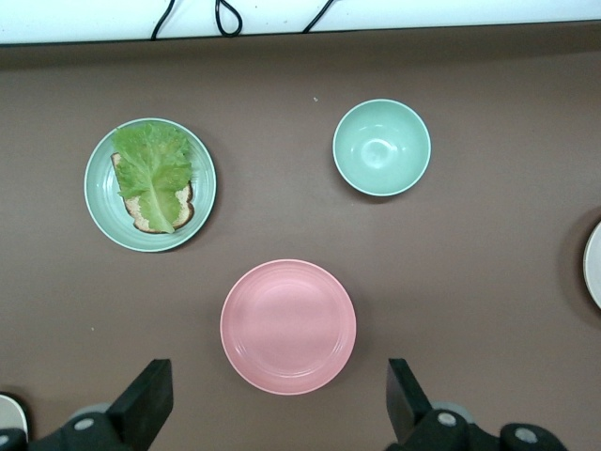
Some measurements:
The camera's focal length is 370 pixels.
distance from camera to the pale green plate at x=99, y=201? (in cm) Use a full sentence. The z-distance from the camera to the pale green plate at x=99, y=201 is 54.6 cm.
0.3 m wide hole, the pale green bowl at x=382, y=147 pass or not Yes
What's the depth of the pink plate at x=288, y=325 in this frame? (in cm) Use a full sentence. From the viewpoint of this photo, the pink plate at x=288, y=325 is 54.9 cm away.
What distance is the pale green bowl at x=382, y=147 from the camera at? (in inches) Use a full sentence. From the lens, the pale green bowl at x=382, y=147 is about 21.6 in away.
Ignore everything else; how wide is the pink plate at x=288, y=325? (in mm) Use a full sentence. Width-wise, the pink plate at x=288, y=325 comes in at 197 mm.
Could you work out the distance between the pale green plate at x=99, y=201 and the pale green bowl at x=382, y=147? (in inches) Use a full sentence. As the crow flies, the pale green plate at x=99, y=201 to the pale green bowl at x=382, y=147 is 17.2 in.
